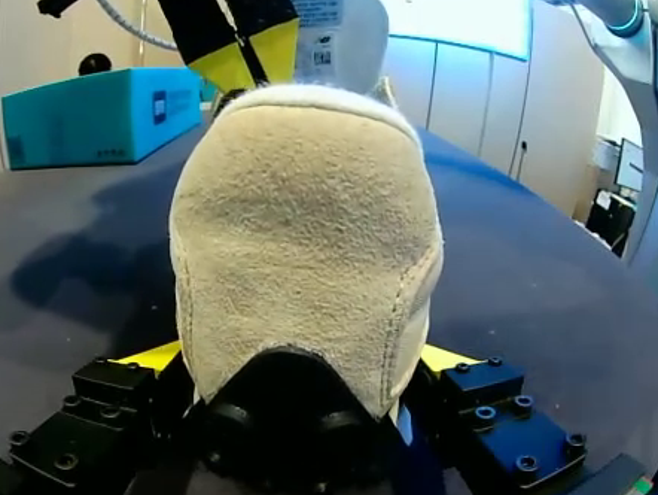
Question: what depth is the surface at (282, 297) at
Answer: Somewhere near 7 cm.

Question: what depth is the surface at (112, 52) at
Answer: Somewhere near 179 cm.

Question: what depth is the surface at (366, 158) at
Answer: Somewhere near 6 cm.

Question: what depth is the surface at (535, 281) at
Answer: Somewhere near 22 cm.

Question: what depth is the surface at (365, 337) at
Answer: Somewhere near 7 cm.

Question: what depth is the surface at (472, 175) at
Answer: Somewhere near 49 cm.

